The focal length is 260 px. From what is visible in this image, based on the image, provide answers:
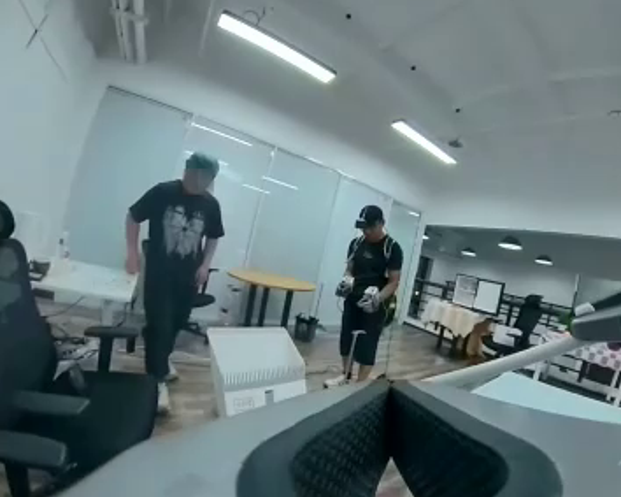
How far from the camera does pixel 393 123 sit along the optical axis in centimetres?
286.1

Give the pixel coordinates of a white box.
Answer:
(256, 367)

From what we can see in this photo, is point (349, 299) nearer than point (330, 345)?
Yes

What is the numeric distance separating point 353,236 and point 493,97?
289.8cm

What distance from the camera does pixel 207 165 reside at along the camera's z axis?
1626 millimetres

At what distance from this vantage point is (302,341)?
126.30 inches

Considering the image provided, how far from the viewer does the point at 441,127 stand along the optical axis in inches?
141.95

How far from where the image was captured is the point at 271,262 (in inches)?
140.01

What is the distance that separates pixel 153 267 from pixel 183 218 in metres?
0.353

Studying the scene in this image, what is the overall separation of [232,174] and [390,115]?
2522mm

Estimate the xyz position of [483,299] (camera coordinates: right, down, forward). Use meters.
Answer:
(2.179, 0.669, 2.872)

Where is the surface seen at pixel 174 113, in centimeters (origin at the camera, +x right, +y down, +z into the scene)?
(-160.8, -150.7, 285.4)

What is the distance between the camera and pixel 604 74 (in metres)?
1.389

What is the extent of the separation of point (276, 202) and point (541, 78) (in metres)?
3.648

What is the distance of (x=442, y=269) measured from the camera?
5.435 meters

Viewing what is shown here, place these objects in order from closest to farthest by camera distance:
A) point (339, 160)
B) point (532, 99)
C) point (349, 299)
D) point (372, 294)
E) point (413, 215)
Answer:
point (372, 294) < point (349, 299) < point (532, 99) < point (339, 160) < point (413, 215)

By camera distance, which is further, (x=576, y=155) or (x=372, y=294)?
(x=576, y=155)

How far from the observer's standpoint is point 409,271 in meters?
4.793
